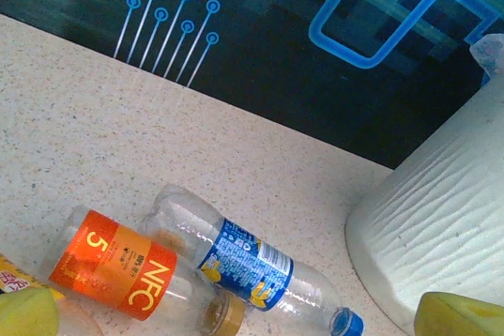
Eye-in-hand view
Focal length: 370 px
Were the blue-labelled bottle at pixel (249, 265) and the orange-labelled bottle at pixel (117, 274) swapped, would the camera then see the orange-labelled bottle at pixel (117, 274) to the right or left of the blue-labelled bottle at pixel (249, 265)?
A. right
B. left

A

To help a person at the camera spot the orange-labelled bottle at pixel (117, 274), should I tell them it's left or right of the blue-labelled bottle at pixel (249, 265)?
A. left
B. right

A

